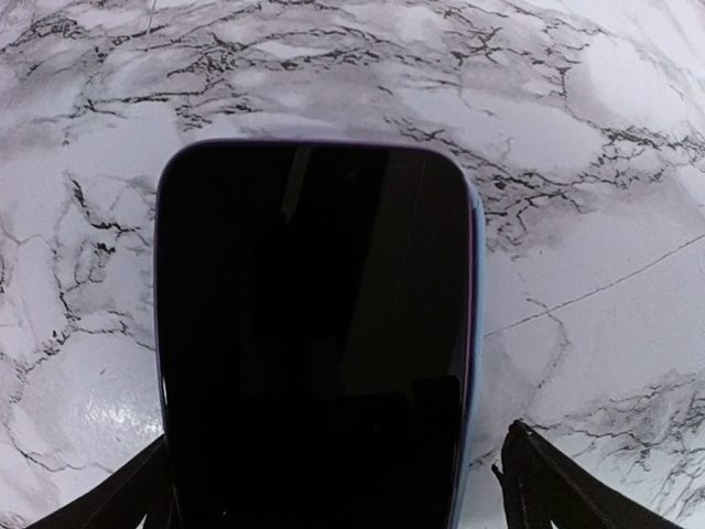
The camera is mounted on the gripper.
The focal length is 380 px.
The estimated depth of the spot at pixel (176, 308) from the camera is 8 centimetres.
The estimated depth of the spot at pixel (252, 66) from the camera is 10 centimetres.
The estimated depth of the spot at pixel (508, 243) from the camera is 10 centimetres.
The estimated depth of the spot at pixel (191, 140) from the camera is 10 centimetres.
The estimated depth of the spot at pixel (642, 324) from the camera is 11 centimetres.
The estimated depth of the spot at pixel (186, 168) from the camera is 8 centimetres.
